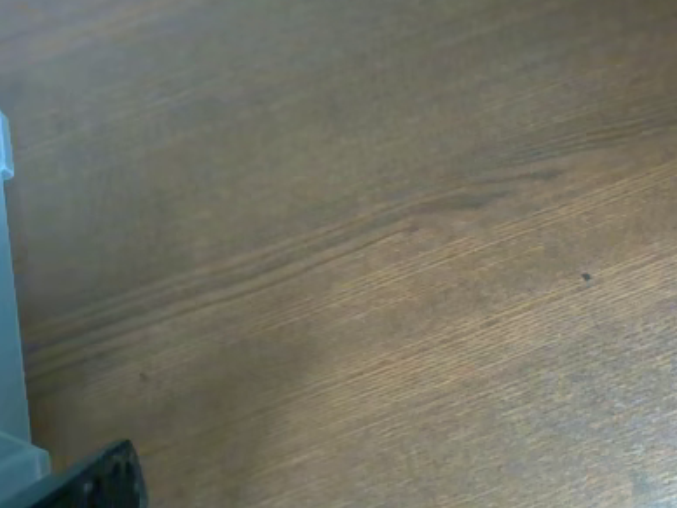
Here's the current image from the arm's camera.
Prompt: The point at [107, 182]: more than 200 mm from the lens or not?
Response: Yes.

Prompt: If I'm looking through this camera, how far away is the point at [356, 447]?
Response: 29.2 cm.

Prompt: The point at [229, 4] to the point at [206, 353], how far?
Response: 29.6 cm.

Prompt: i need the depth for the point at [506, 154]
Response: 35.6 cm.

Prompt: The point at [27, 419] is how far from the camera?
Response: 34.1 cm.

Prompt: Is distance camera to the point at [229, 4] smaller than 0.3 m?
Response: No.

